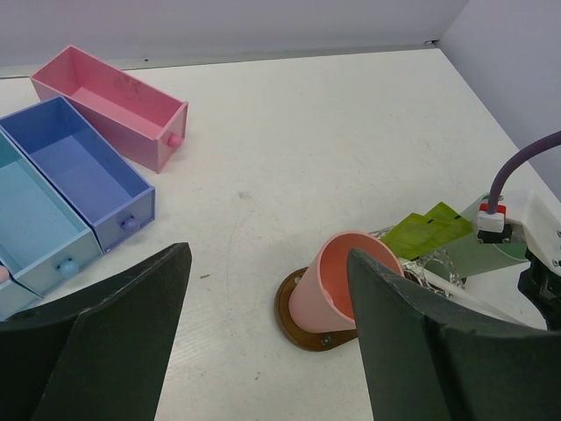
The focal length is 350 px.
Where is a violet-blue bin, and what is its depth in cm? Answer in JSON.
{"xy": [114, 199], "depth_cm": 43.1}
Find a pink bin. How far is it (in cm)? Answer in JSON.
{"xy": [138, 118], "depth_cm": 48.7}
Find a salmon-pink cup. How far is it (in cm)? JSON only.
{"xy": [320, 306], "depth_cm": 30.5}
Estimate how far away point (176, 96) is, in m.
0.54
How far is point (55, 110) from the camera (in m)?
0.40
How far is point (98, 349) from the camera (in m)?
0.08
